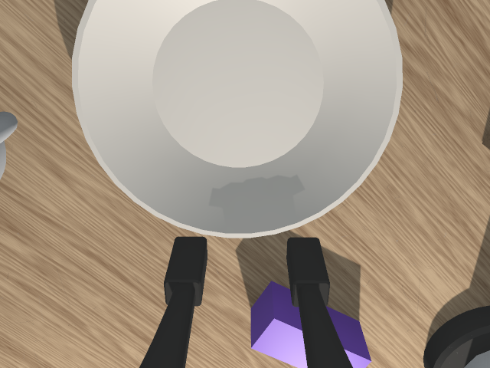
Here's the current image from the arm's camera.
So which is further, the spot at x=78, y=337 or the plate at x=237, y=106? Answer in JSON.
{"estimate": "spot at x=78, y=337"}
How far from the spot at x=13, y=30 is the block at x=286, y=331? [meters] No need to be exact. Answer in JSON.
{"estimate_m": 0.23}
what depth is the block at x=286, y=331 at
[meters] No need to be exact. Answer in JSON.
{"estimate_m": 0.28}
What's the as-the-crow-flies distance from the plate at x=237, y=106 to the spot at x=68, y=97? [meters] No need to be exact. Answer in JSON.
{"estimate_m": 0.09}
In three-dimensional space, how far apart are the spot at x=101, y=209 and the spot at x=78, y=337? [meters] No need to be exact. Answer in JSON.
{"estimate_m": 0.11}
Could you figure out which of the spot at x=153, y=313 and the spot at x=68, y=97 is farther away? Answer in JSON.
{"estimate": "spot at x=153, y=313"}
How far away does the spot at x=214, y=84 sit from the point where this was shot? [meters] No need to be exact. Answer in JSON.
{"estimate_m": 0.25}
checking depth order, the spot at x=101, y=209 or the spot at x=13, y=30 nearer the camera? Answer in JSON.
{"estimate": "spot at x=13, y=30"}
